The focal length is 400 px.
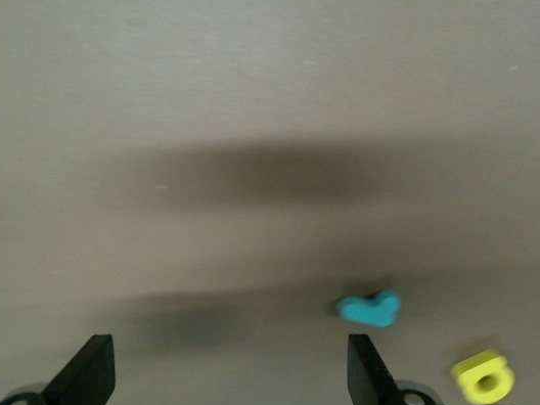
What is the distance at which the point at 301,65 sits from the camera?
171 mm

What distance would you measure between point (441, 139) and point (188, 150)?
11.5 cm

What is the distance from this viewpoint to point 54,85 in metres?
0.169

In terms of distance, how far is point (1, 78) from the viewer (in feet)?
0.549

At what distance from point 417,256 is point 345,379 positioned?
7.7cm

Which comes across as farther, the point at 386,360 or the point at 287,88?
the point at 386,360

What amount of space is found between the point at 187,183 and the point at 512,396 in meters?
0.208

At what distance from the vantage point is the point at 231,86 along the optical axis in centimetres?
17.2

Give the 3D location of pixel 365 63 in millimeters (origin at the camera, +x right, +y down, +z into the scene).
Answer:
(42, -60, 172)

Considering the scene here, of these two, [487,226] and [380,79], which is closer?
[380,79]

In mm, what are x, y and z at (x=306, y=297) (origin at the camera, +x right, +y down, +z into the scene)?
(18, 47, 199)

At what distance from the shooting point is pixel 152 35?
16.5cm

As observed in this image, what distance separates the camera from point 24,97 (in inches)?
6.68

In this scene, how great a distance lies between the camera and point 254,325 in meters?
0.202

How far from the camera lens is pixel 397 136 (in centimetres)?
18.1

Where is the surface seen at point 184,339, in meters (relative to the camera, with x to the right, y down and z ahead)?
(-0.044, 0.070, 0.203)

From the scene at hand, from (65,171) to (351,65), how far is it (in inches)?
5.40

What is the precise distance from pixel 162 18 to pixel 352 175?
10.8cm

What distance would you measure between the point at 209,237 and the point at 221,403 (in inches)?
3.70

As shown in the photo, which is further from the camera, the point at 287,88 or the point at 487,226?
the point at 487,226

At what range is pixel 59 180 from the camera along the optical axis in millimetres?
179
